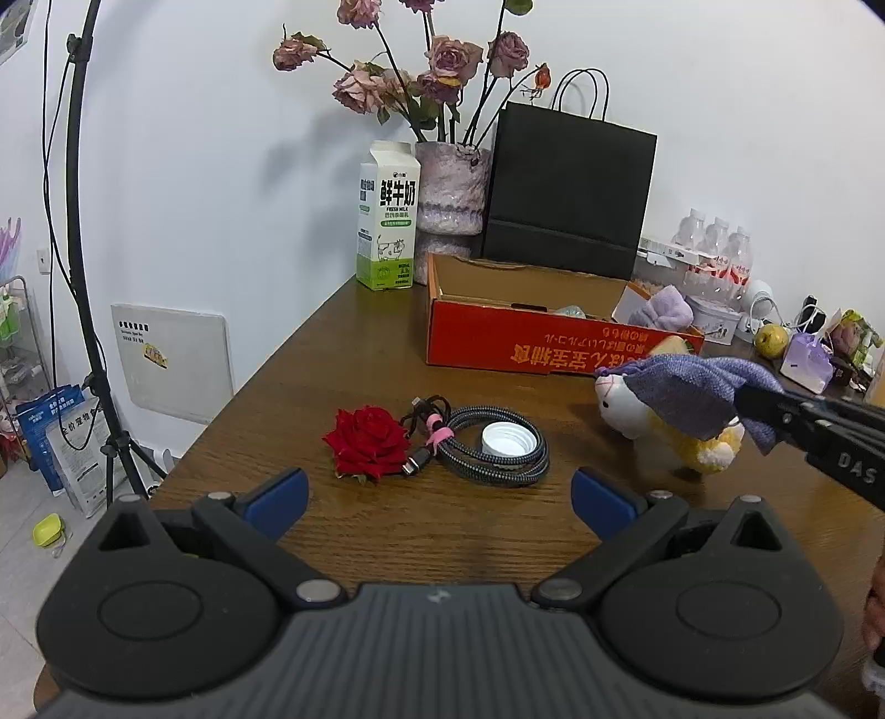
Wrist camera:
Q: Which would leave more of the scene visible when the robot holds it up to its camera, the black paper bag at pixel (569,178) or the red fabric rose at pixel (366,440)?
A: the red fabric rose
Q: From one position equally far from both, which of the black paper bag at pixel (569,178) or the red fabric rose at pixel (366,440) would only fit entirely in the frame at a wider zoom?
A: the black paper bag
